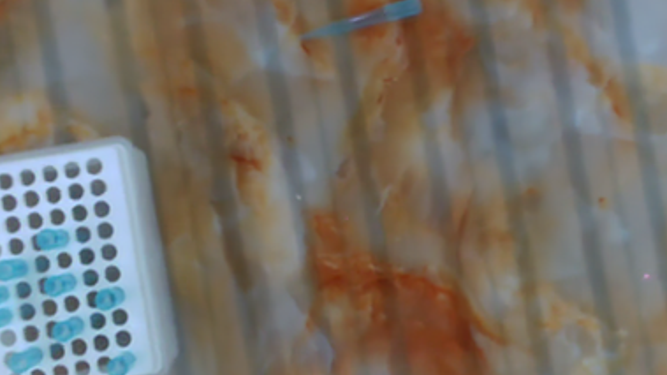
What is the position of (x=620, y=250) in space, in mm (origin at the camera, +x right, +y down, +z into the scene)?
(165, 36, 456)

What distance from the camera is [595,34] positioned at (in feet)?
1.51

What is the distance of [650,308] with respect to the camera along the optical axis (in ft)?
1.49

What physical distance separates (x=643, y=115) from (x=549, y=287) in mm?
113

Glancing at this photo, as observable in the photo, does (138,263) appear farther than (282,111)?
No

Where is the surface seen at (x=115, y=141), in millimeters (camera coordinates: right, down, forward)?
(-108, -23, 398)

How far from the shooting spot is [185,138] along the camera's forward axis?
44.9 cm

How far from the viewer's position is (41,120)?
44.6cm

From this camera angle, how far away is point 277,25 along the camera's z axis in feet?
1.49

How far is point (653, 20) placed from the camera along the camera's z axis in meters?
0.46

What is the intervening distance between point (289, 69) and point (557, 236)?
18.0 centimetres

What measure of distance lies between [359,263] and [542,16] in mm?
176

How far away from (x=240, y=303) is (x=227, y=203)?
0.06 m

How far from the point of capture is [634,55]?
0.46 metres

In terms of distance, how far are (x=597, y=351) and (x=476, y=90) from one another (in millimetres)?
165

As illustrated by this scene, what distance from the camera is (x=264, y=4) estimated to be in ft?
1.49

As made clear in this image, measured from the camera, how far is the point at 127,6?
45.0cm

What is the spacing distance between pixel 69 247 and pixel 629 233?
12.05 inches

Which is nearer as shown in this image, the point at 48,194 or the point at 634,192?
the point at 48,194

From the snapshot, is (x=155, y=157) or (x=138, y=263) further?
(x=155, y=157)

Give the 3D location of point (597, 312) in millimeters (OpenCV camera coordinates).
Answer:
(152, 72, 454)
